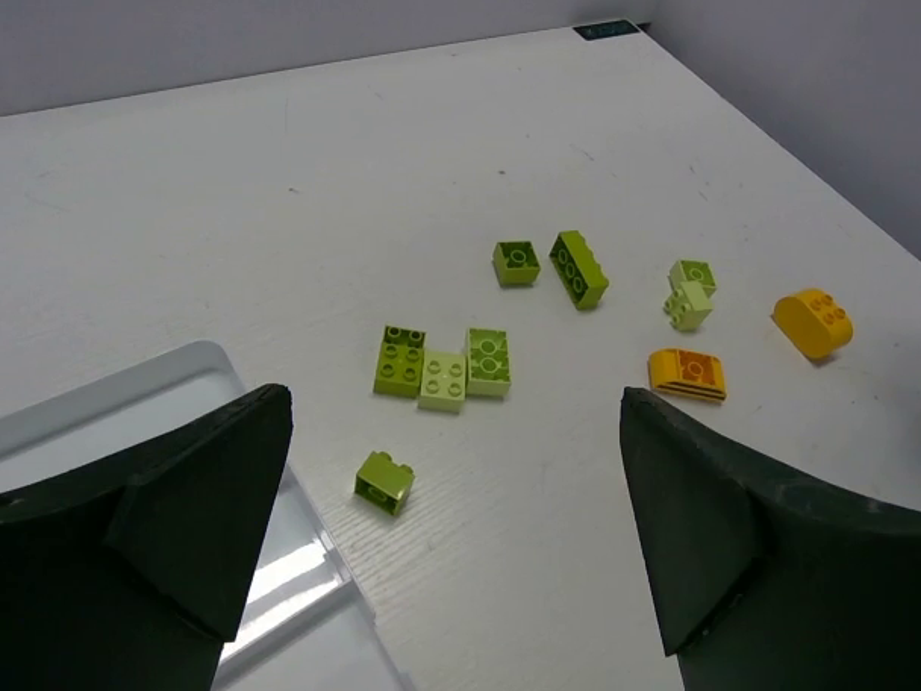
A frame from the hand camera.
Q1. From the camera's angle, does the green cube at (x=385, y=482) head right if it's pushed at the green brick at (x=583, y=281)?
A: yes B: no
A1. A

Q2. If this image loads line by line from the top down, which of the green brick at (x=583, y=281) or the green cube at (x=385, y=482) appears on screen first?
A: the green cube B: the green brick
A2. B

